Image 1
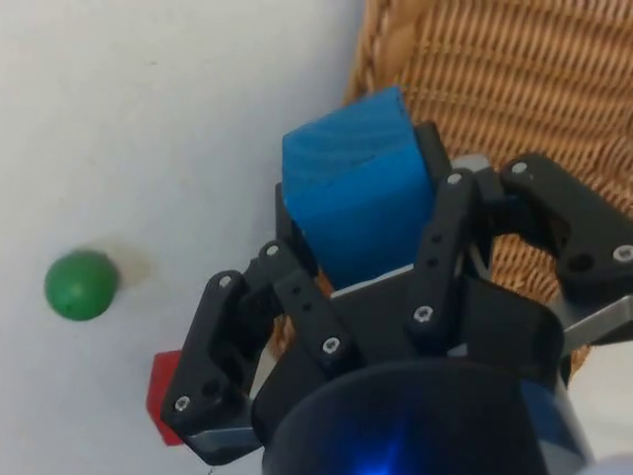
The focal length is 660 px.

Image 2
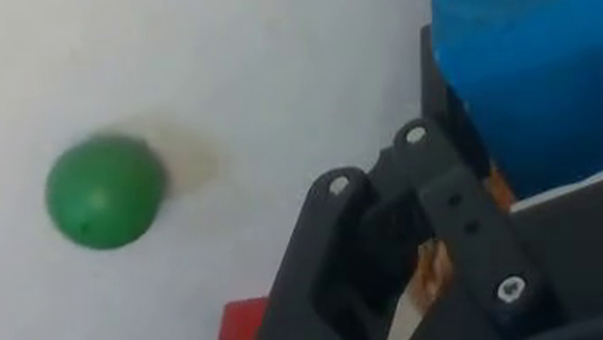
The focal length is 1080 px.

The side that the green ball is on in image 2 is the left.
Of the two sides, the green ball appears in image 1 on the left.
